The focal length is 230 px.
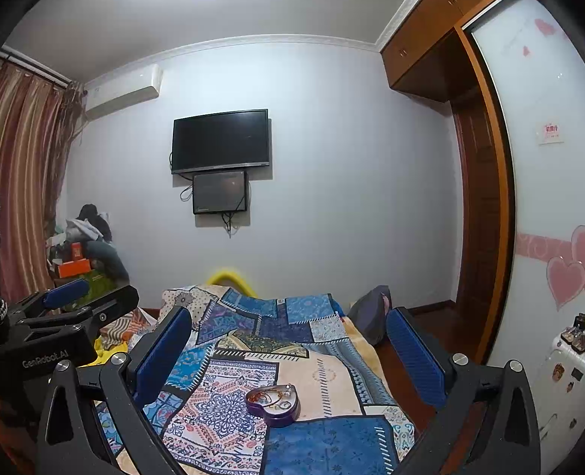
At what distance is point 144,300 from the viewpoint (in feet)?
5.434

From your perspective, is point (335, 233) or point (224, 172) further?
point (335, 233)

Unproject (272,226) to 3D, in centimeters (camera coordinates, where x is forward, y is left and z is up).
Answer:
(169.2, 14.8, 7.8)

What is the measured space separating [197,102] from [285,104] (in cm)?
71.1

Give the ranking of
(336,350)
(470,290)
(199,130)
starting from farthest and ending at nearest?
(470,290), (199,130), (336,350)

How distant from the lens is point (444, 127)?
172.4 centimetres

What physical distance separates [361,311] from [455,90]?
2.119m

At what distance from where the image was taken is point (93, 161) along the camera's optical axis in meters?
1.492

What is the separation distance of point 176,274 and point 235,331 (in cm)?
127.1

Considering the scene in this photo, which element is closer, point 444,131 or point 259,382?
point 259,382

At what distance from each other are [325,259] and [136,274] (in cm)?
157.7

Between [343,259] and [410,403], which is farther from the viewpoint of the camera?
[343,259]

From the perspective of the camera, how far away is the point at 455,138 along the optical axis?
67.66 inches

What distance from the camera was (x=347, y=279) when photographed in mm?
1779

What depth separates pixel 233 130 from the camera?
1526 mm

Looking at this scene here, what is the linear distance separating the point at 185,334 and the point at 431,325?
2.150 meters

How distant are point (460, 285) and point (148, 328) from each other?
2455 mm

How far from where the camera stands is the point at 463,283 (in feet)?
5.700

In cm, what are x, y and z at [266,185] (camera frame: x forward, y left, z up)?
(166.0, 18.5, 37.7)

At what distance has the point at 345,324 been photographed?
85.6cm

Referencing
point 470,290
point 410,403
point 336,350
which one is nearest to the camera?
point 336,350

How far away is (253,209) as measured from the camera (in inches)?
65.71

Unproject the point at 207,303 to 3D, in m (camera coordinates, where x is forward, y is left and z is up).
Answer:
(0.841, 0.330, -0.259)
